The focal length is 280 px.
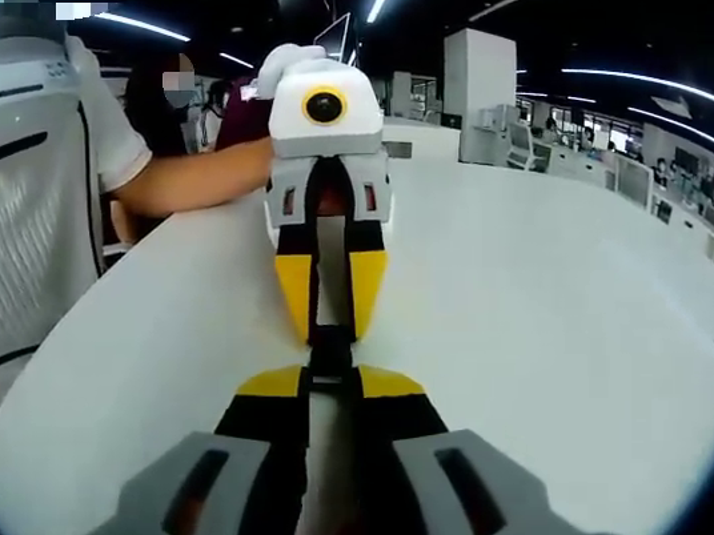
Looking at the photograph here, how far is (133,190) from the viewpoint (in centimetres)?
28.0

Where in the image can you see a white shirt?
[15, 196]

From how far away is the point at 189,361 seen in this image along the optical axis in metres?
0.130

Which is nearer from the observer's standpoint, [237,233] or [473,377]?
[473,377]

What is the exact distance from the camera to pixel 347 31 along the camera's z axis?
60.9cm

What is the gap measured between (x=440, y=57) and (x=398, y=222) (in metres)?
5.908

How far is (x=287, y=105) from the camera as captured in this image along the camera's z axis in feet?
0.503

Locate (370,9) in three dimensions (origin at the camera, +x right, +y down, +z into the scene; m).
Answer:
(0.335, -4.006, 3.028)

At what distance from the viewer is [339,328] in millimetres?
155

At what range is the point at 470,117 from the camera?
12.487ft

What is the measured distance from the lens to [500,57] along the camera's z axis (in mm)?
3246

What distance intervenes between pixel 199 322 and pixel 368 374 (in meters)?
0.115

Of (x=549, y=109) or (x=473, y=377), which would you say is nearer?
(x=473, y=377)

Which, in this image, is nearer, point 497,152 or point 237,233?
point 237,233

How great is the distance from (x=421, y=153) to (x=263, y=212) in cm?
187.7

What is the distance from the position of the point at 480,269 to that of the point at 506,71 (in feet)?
16.790

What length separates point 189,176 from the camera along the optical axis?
0.974 feet

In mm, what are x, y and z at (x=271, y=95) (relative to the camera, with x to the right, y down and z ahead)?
(-62, -127, 173)
